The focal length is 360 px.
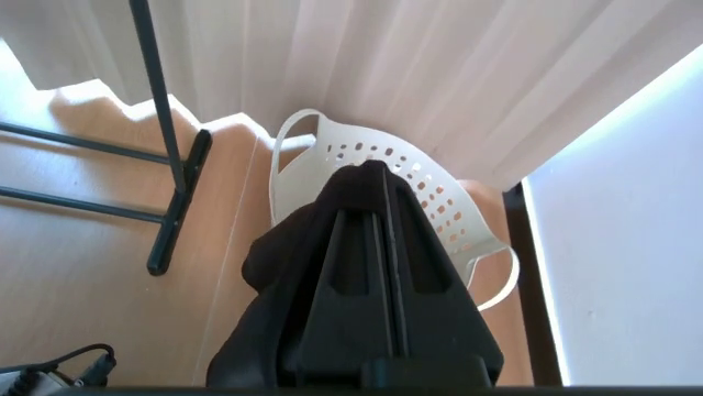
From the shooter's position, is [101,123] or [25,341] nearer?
[25,341]

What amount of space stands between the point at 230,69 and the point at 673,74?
0.99 metres

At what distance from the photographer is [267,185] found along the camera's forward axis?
1.00 m

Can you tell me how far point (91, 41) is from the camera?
0.82 m

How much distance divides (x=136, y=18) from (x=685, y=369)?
1.03 meters

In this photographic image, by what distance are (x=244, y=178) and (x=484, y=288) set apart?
73.9 cm

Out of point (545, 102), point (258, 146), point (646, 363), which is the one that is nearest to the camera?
point (646, 363)

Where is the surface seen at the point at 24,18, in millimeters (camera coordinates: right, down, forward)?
(-714, -393, 762)

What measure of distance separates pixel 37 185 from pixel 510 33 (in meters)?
1.12

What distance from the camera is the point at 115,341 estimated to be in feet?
2.39

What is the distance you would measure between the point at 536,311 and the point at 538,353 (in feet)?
0.35

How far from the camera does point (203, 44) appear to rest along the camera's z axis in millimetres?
801

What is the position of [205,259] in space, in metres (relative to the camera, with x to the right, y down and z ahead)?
(-0.353, 0.144, 0.856)

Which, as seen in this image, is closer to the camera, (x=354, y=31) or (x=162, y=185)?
(x=354, y=31)

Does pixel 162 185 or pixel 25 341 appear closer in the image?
pixel 25 341

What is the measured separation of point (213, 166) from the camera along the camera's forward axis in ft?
3.22

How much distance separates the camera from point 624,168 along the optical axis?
80.4 centimetres

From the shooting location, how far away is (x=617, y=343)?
2.446 feet

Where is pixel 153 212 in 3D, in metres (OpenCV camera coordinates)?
(-0.493, 0.033, 0.874)

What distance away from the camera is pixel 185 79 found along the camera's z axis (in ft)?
2.99

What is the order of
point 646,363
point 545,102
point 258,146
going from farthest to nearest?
point 258,146 > point 545,102 > point 646,363

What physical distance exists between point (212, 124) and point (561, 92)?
3.031ft

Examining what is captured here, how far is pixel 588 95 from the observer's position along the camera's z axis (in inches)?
32.65
